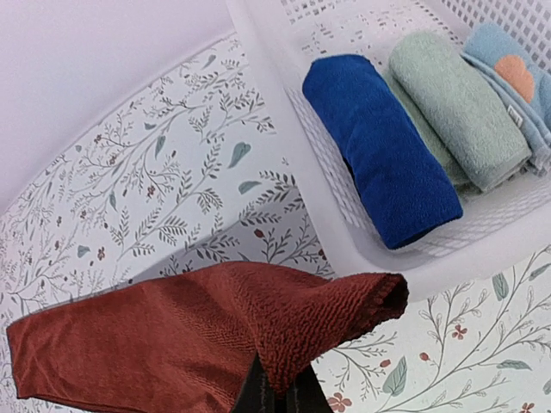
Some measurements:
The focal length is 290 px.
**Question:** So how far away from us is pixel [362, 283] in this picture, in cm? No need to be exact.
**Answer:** Around 8cm.

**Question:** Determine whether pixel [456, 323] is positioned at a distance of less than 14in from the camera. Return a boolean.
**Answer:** true

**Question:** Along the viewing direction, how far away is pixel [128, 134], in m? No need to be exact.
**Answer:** Estimated at 0.37m.

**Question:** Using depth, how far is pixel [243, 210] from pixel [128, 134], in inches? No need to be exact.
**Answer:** It's about 9in.

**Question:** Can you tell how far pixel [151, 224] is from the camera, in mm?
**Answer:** I'd estimate 305mm.

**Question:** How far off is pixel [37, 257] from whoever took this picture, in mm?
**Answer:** The camera is 379mm from pixel [37, 257].

